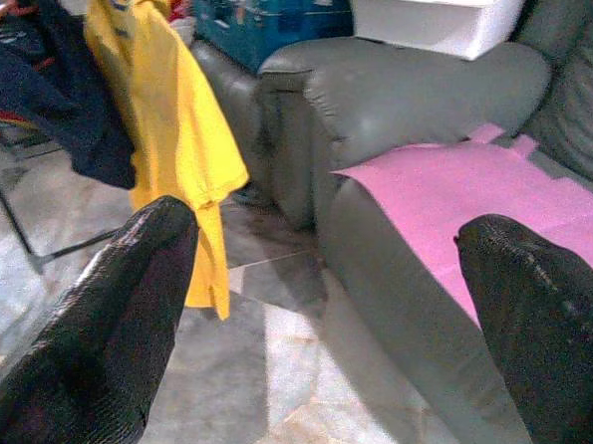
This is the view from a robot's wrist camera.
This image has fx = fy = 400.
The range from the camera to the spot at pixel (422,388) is 0.760 m.
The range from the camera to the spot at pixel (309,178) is 0.946 m.
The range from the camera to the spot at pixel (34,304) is 1.007 m.
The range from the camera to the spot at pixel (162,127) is 0.637 m.
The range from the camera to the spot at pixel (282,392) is 0.843 m.
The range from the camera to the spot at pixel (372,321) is 0.828 m.
